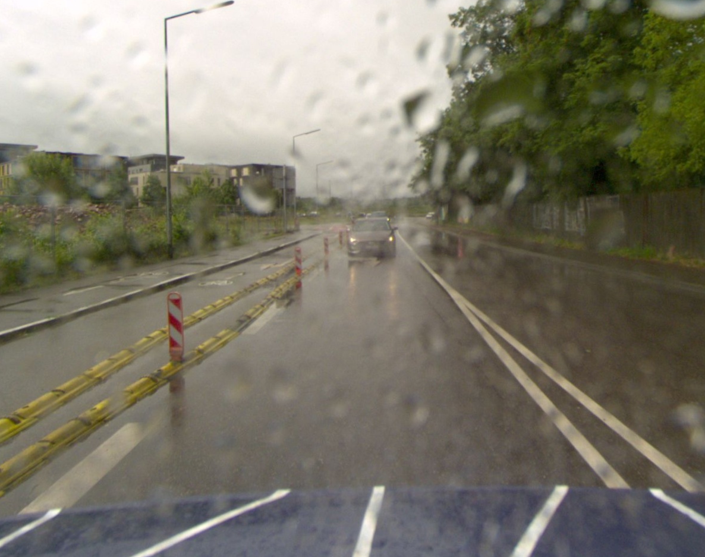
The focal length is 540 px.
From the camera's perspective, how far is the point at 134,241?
17.3 metres

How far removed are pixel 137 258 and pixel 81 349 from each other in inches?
419

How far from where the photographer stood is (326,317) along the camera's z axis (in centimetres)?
923

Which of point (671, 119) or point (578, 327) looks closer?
point (578, 327)

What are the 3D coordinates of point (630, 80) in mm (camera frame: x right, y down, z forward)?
(9305, -6560, 16899)

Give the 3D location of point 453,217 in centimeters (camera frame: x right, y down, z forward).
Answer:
(1141, -682, 5879)

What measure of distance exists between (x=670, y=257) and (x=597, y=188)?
26.6ft

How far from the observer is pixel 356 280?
14.0 meters

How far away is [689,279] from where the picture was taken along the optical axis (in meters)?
14.5

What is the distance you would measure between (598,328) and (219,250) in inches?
734

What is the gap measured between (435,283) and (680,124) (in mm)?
6165

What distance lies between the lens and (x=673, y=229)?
1506 cm

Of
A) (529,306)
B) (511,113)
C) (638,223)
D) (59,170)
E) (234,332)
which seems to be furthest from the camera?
(59,170)

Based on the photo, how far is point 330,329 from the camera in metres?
8.13

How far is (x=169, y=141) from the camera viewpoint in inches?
731

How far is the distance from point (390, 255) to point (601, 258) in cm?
765

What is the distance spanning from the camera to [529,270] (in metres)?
28.9

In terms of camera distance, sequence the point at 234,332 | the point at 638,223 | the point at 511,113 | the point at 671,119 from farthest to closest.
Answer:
1. the point at 511,113
2. the point at 638,223
3. the point at 671,119
4. the point at 234,332

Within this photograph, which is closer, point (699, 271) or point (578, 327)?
point (578, 327)

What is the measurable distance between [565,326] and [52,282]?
11.0 m

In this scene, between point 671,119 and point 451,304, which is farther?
point 671,119

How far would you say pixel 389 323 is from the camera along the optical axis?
8455 mm

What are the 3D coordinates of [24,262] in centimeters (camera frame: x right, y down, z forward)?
(-732, -42, 1261)
